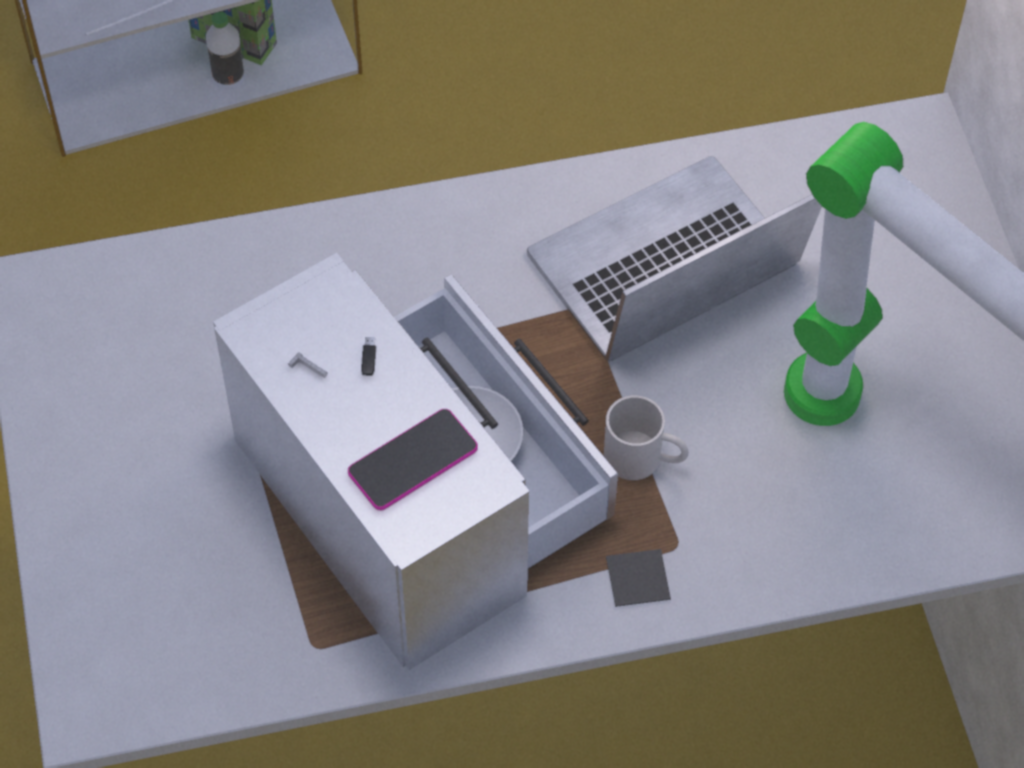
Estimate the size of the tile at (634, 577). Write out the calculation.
Physical size ~ 7.1 cm
Opposite edges: (610, 581), (665, 574)
Apparent size = sqrt((665 - 610)**2 + (581 - 574)**2) = 55 px
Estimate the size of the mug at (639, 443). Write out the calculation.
Physical size ~ 9.8 cm
Opposite edges: (612, 405), (656, 467)
Apparent size = sqrt((656 - 612)**2 + (467 - 405)**2) = 76 px
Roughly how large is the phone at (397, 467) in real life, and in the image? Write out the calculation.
Physical size ~ 14.3 cm
Opposite edges: (361, 491), (463, 427)
Apparent size = sqrt((463 - 361)**2 + (491 - 427)**2) = 120 px
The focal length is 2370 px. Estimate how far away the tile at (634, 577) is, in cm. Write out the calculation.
Distance from the camera = focal length * physical size / apparent size = 2370 * 7.1 / 55 = 305.9 cm
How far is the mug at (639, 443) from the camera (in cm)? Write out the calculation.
Distance from the camera = focal length * physical size / apparent size = 2370 * 9.8 / 76 = 305.6 cm
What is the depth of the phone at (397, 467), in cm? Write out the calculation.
Distance from the camera = focal length * physical size / apparent size = 2370 * 14.3 / 120 = 282.4 cm
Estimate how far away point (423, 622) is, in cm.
282.6
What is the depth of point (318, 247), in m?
3.241
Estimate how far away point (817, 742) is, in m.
3.877
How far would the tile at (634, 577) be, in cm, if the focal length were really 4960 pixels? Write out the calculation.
Distance from the camera = focal length * physical size / apparent size = 4960 * 7.1 / 55 = 640.3 cm
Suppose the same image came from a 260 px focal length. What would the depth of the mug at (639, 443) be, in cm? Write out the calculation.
Distance from the camera = focal length * physical size / apparent size = 260 * 9.8 / 76 = 33.5 cm
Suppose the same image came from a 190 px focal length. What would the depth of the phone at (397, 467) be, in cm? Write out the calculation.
Distance from the camera = focal length * physical size / apparent size = 190 * 14.3 / 120 = 22.6 cm
